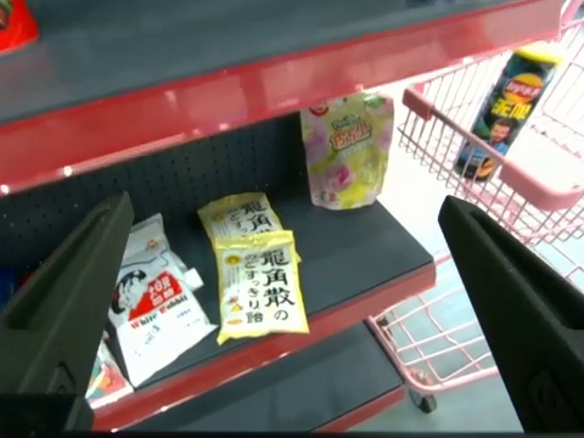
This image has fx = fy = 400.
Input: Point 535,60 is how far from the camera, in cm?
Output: 55.7 centimetres
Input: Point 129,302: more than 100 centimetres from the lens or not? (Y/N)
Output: N
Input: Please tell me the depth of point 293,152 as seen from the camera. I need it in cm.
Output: 77.3 centimetres
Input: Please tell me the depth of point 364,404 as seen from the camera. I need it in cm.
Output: 90.5 centimetres
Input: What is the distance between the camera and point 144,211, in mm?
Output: 696 millimetres
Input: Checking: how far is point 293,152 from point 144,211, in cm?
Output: 30.0 centimetres
